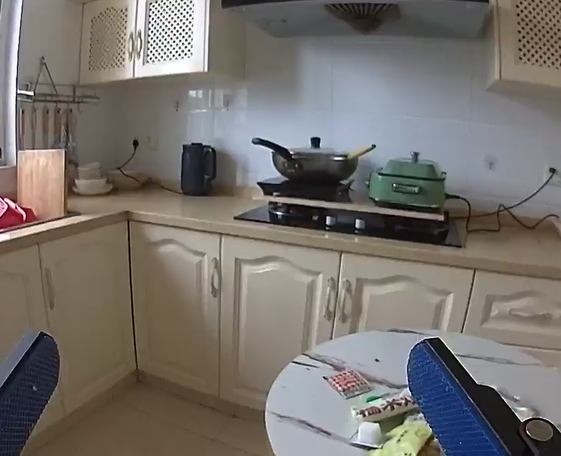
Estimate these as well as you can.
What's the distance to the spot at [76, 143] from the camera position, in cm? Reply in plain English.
The z-distance from the camera to the spot at [76, 143] is 192.4cm.
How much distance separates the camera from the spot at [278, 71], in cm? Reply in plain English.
The spot at [278, 71] appears at a camera distance of 190.0cm.
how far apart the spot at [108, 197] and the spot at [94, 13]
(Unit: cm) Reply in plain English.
Going straight from the spot at [108, 197] to the spot at [94, 13] covers 105.0cm.
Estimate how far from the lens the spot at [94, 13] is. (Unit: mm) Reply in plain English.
The camera sees the spot at [94, 13] at a depth of 1889mm.
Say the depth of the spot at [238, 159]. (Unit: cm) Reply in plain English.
The estimated depth of the spot at [238, 159] from the camera is 205.1cm.
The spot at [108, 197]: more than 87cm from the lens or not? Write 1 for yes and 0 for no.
1
